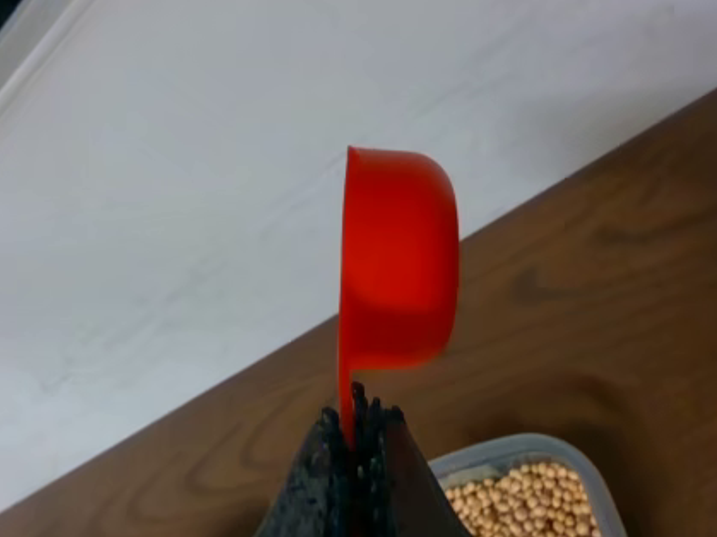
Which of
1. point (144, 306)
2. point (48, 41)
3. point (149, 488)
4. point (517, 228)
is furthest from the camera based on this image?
point (149, 488)

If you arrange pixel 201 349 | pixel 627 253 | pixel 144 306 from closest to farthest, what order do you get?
pixel 627 253
pixel 144 306
pixel 201 349

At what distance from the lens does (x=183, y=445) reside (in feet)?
2.159

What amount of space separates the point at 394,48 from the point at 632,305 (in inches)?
9.75

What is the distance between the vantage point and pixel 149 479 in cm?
67.1

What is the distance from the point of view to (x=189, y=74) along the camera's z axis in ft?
1.238

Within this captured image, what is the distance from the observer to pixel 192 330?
0.586m

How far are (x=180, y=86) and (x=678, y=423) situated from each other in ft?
1.295

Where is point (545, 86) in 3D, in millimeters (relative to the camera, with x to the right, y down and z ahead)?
(140, -137, 420)

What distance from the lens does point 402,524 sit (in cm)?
6.5

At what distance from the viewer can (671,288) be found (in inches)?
15.36

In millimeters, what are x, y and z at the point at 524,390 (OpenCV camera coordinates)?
(125, 92, 424)

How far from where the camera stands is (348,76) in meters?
0.394

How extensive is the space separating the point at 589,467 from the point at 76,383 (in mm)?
561

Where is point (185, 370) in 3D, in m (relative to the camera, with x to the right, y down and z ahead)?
(-0.201, 0.118, 0.640)

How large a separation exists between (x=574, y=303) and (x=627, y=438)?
107mm

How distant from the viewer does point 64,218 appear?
0.453 metres

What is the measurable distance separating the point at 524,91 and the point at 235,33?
215mm

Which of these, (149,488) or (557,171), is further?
(149,488)

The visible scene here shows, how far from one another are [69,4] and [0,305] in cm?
31.9

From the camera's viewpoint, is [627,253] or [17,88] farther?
[627,253]

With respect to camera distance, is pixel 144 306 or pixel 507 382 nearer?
pixel 507 382

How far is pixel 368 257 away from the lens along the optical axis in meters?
0.098
